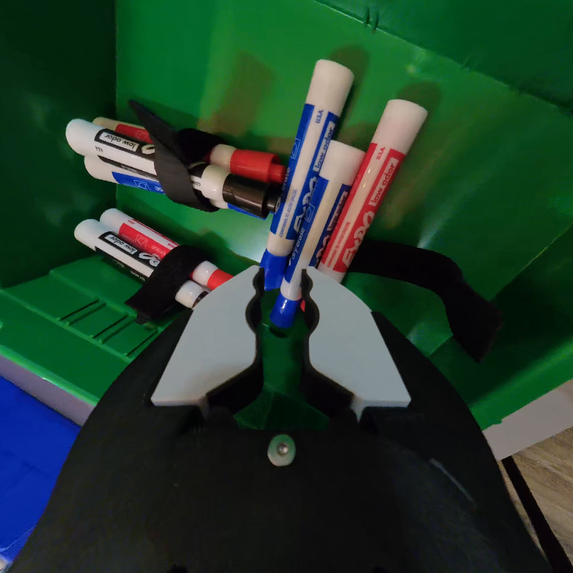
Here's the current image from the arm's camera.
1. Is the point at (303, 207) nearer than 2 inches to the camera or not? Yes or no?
No.
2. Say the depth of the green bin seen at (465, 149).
5 inches.
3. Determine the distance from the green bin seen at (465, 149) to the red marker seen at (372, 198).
2 inches.
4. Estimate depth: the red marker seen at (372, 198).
5 inches.
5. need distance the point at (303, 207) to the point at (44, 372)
6 inches.
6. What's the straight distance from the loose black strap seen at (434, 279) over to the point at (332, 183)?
3 inches.
